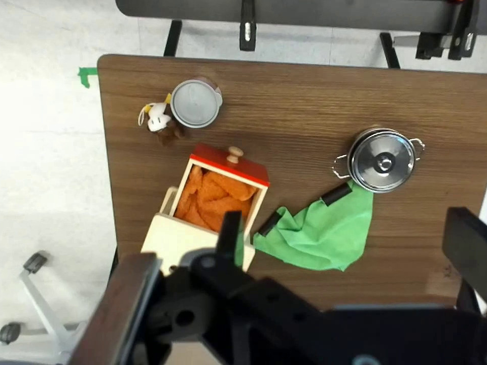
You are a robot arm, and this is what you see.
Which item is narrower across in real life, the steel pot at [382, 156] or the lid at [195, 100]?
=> The lid
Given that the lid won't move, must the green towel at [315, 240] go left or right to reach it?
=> Left
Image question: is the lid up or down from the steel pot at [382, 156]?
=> Up
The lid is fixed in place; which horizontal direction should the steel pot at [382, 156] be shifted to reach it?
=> Left
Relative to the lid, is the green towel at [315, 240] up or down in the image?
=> Down
